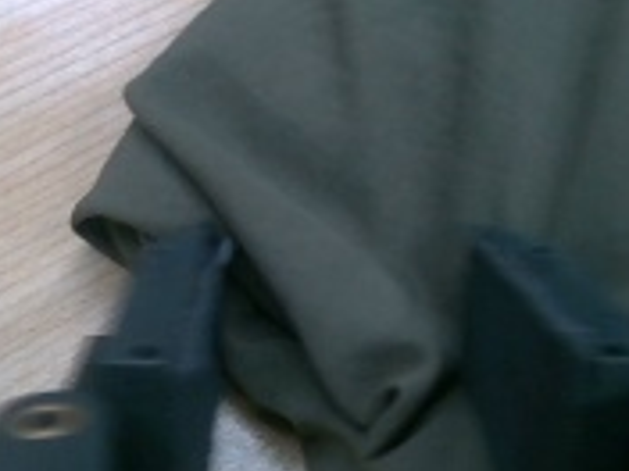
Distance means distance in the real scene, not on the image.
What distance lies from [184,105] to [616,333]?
6.1cm

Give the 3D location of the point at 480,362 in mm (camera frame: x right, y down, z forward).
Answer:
(19, 15, 92)

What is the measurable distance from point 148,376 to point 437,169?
4.9 cm

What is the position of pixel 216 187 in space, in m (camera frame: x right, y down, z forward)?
(-0.013, -0.006, 0.098)

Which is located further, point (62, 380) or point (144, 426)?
point (62, 380)

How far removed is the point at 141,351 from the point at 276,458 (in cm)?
2.9

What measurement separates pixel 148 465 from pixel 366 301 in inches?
1.33

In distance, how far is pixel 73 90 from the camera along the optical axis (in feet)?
0.443

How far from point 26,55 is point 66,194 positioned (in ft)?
0.105

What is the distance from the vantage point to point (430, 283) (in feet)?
0.323

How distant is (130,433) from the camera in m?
0.070

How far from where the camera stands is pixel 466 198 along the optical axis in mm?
100

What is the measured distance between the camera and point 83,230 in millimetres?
107

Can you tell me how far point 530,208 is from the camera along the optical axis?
0.100 m

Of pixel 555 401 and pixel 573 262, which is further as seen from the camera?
pixel 573 262

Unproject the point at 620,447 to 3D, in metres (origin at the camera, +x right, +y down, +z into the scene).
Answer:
(0.029, 0.020, 0.074)

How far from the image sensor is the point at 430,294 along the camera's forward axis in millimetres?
98

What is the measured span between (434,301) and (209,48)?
4.5 cm

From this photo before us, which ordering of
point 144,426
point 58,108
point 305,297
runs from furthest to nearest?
point 58,108 > point 305,297 > point 144,426

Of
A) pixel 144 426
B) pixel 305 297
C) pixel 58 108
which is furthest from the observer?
pixel 58 108

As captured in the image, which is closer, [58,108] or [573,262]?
[573,262]

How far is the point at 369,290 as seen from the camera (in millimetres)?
93

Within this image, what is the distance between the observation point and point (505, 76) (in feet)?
0.332
